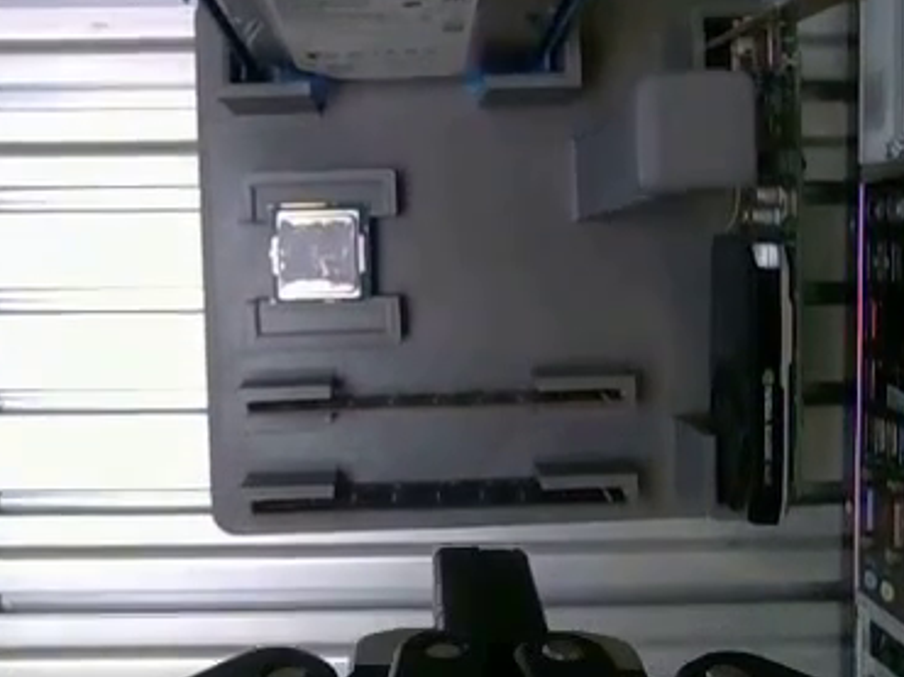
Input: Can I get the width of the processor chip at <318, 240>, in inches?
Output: 1.4 inches.
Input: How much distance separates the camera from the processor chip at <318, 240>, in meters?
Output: 0.356 meters.
